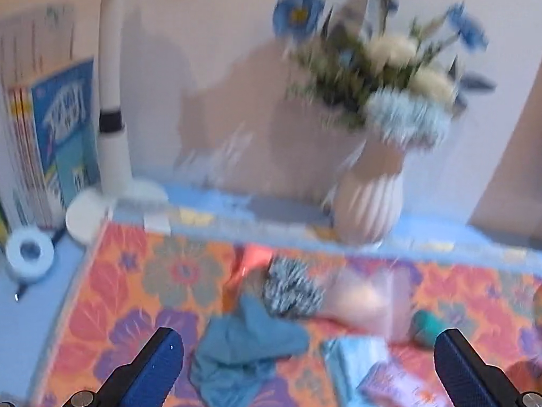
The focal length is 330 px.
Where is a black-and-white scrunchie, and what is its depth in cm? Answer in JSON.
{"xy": [291, 292], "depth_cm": 30.4}
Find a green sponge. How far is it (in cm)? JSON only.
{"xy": [429, 326], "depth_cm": 30.5}
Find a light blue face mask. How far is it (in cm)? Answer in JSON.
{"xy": [352, 374], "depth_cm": 27.6}
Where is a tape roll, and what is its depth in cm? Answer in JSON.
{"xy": [30, 252], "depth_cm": 28.7}
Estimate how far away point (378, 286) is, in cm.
33.9
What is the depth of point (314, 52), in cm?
34.5
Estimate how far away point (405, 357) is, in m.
0.316
